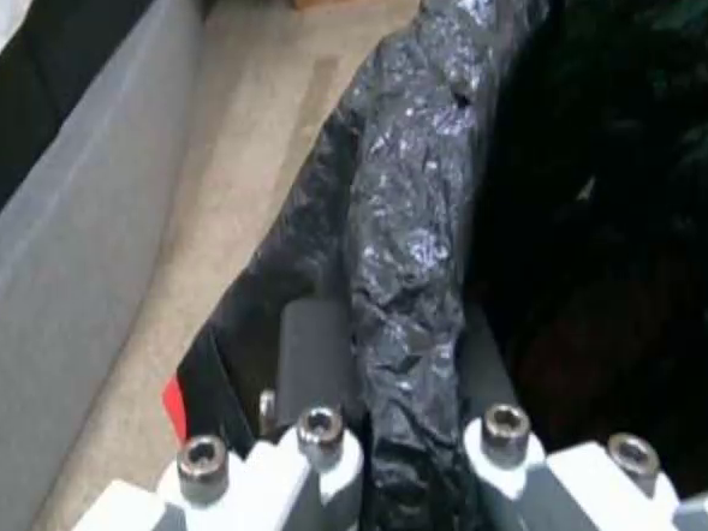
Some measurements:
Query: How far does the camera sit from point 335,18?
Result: ~1147 mm.
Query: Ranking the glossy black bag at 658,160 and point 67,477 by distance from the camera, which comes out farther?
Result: Point 67,477.
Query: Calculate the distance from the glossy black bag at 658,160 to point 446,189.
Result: ~114 mm.
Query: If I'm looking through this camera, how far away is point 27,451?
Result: ~496 mm.
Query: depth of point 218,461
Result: ~89 mm.
